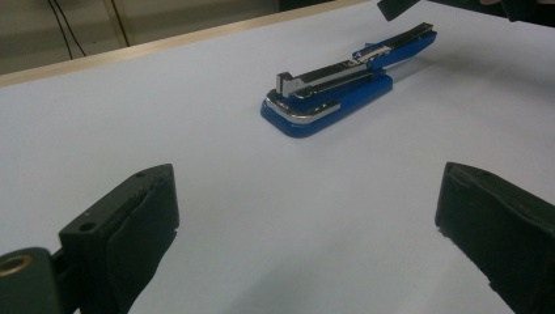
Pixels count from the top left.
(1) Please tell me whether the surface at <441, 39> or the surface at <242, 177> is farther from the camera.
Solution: surface at <441, 39>
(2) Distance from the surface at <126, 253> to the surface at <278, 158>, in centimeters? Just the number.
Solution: 14.9
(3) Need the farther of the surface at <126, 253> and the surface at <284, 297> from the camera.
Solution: surface at <284, 297>
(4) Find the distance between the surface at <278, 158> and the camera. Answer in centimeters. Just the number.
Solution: 20.9
